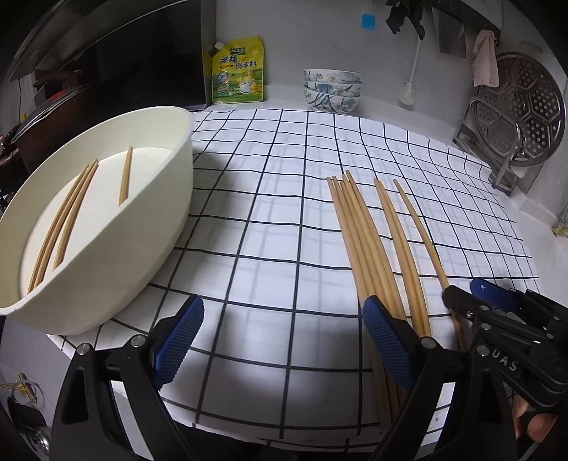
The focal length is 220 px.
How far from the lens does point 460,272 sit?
0.165 meters

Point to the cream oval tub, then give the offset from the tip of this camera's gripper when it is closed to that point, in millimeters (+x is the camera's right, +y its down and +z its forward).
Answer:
(149, 234), offset (-82, -37, -16)

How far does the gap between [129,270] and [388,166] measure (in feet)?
1.047

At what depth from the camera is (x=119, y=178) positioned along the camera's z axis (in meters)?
0.195

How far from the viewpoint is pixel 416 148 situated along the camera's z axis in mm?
320

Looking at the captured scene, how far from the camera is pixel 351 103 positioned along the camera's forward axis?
344 millimetres

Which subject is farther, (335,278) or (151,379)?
(335,278)

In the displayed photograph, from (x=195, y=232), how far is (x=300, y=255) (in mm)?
94

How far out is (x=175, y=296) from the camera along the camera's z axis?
14.0cm

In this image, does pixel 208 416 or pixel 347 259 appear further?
pixel 347 259

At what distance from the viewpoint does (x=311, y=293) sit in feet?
0.492

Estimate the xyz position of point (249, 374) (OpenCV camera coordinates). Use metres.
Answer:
(-0.020, 0.081, 0.110)

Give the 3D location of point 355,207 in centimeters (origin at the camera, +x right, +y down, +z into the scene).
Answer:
(7.0, -3.0, 20.5)

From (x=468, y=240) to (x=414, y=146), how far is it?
213 millimetres

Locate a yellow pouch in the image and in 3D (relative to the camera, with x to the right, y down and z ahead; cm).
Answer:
(239, 71), at (-10.5, -39.0, 39.2)

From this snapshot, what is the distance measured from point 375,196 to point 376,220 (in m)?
0.038

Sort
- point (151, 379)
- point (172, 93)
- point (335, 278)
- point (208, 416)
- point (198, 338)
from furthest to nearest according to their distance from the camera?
point (172, 93) > point (335, 278) > point (198, 338) > point (208, 416) > point (151, 379)

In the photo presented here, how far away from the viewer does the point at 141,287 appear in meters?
0.129

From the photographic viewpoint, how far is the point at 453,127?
0.414m
